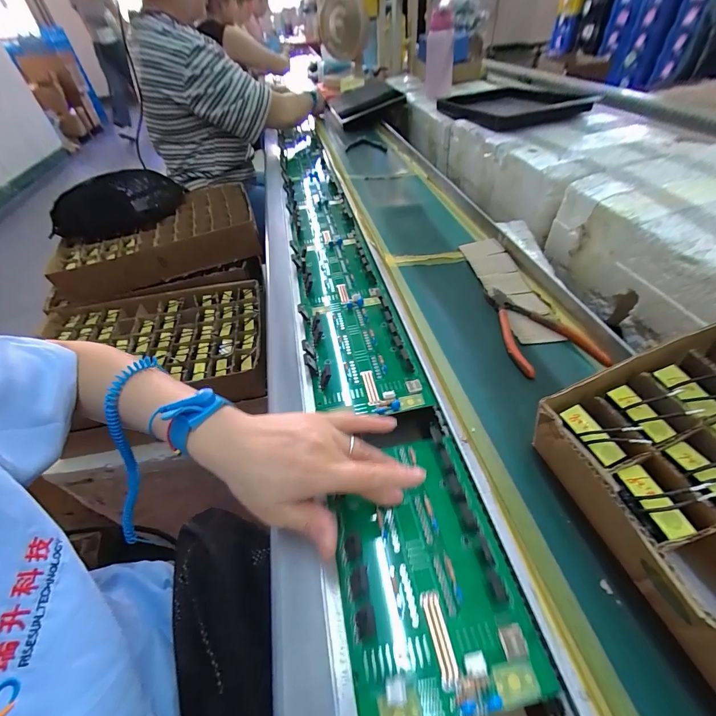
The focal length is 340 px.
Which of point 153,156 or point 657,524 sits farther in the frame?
point 153,156

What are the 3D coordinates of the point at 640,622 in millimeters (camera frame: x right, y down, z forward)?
(186, 175, 226)

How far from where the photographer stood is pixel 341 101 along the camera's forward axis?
134.7cm

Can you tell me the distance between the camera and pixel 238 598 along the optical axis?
30.9 centimetres

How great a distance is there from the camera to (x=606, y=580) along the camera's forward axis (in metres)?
0.235

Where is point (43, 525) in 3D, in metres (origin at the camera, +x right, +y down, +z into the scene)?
(-0.175, 0.093, 0.191)

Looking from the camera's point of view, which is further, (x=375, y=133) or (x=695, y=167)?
(x=375, y=133)

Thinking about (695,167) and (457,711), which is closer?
(457,711)

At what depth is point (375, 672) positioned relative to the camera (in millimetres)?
217

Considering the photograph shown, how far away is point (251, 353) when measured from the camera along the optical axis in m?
0.559

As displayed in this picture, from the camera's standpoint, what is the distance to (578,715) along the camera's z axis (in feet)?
0.646

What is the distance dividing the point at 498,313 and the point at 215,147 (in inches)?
42.73

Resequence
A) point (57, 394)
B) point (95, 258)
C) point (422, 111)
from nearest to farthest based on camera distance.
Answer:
point (57, 394)
point (95, 258)
point (422, 111)

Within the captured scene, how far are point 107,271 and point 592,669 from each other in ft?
2.837

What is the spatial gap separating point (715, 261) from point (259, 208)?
1249mm

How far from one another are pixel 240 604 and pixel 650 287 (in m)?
0.595

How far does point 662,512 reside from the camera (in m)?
0.207

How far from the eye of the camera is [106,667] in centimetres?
18.9

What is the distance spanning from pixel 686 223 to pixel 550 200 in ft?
0.690

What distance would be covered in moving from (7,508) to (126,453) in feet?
0.461

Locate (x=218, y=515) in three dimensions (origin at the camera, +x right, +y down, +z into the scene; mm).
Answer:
(-150, 169, 370)

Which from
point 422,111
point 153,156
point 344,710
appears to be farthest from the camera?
point 153,156

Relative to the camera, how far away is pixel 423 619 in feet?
0.766
